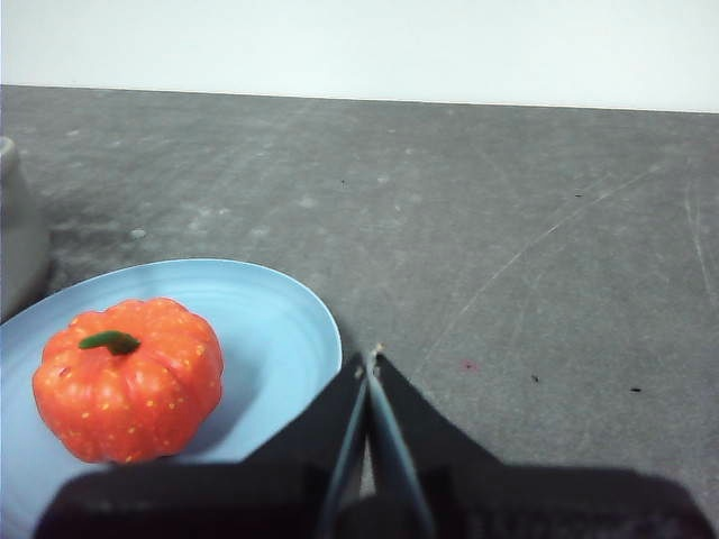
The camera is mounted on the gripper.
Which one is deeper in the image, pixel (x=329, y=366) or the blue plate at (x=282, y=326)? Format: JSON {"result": "blue plate at (x=282, y=326)"}
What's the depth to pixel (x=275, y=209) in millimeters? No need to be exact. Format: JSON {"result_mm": 462}
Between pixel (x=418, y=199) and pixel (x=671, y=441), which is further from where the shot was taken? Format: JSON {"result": "pixel (x=418, y=199)"}
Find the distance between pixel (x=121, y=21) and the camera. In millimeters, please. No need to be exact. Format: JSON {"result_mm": 762}
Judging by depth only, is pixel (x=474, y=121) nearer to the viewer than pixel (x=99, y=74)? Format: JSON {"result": true}
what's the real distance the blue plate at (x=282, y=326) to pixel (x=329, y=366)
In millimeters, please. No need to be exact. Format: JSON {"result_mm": 57}
